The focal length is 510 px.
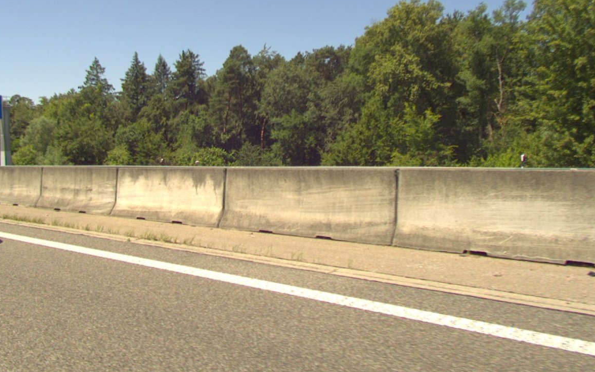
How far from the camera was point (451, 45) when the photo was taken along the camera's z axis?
63228mm

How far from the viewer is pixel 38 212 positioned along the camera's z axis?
1327 centimetres

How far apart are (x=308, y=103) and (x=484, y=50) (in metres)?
25.5

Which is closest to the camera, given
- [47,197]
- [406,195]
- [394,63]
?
[406,195]

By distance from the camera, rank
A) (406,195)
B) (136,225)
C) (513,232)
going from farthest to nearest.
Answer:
1. (136,225)
2. (406,195)
3. (513,232)

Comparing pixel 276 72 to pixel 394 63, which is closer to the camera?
pixel 394 63

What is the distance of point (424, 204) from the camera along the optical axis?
7998mm

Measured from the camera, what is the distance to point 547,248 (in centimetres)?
711

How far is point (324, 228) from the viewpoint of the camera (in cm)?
877

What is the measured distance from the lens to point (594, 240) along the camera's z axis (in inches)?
272

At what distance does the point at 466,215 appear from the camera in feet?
25.3

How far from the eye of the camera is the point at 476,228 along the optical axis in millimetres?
7593

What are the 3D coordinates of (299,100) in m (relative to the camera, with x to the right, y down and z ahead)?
(0.07, -12.41, 76.37)

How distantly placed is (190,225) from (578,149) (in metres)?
21.1

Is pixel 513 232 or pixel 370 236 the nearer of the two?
pixel 513 232

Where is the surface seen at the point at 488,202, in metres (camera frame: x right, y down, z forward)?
(2.59, 0.21, 7.58)

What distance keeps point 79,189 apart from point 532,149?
1092 inches

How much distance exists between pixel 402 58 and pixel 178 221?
53.3 metres

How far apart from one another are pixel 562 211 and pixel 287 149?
6522cm

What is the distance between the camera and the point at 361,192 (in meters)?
8.53

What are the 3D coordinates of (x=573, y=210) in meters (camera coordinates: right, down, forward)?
(3.40, 0.28, 7.05)

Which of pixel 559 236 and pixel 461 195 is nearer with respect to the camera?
pixel 559 236

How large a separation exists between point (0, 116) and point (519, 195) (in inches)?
2365
